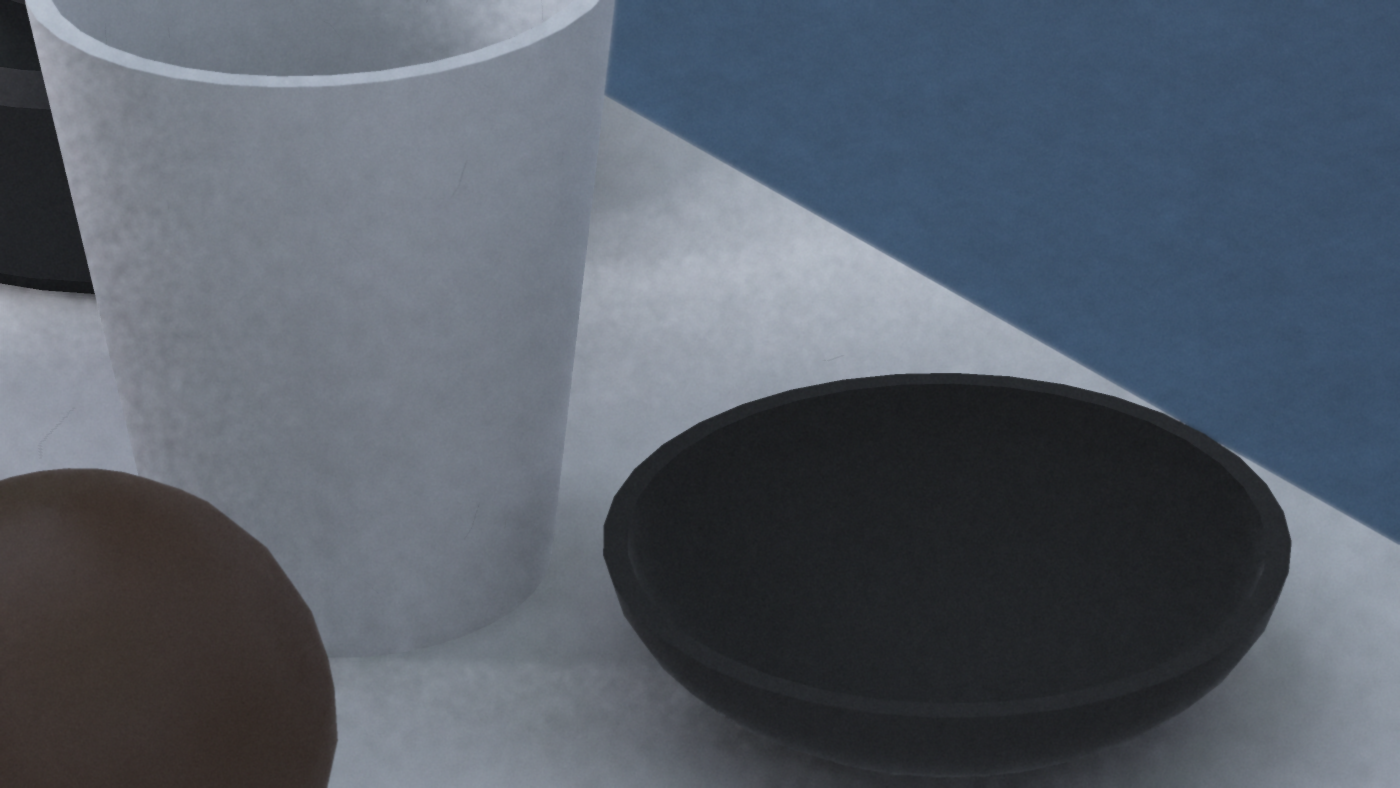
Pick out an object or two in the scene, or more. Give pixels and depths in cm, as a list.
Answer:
- bowl (946, 569): 56.9 cm

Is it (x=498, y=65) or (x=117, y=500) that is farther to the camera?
(x=498, y=65)

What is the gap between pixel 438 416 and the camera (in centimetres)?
54.2

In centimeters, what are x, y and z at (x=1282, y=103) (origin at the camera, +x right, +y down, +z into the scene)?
(30.7, -15.3, 236.5)

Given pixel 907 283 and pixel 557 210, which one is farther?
pixel 907 283

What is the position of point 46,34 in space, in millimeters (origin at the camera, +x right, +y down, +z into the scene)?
(-77, -42, 528)

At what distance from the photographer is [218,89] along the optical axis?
51.3 cm

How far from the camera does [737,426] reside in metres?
0.57

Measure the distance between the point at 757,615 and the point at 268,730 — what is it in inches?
3.86

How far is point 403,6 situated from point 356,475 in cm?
6.9

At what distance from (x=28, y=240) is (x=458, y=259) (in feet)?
0.43

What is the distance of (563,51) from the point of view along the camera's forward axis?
0.53m

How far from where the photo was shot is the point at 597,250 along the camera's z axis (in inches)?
25.99

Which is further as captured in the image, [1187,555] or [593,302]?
[593,302]

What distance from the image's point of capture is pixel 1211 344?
83.64 inches

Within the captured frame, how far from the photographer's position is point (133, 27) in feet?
1.85

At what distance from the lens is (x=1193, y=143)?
2.32 meters

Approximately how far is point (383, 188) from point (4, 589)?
0.250 ft
